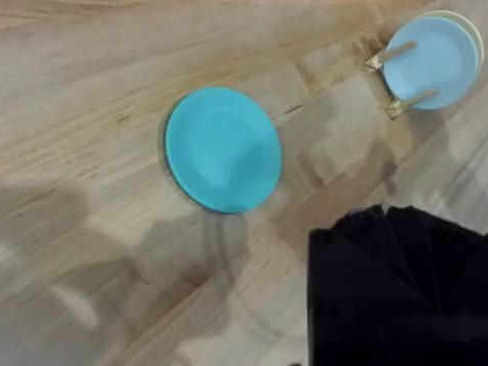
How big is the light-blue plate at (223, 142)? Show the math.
True size ≈ 11.5 cm
Edge pixels: (223, 87), (223, 211)
Apparent size = 211 - 87 = 124 px
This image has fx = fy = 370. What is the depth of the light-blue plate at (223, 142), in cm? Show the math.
Distance = focal length * true size / apparent size = 370 * 11.5 / 124 = 34.3 cm
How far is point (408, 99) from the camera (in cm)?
49.6
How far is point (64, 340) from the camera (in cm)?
24.3
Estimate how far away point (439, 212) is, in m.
0.558
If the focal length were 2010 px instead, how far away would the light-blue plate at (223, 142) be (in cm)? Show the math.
Distance = focal length * true size / apparent size = 2010 * 11.5 / 124 = 186.4 cm
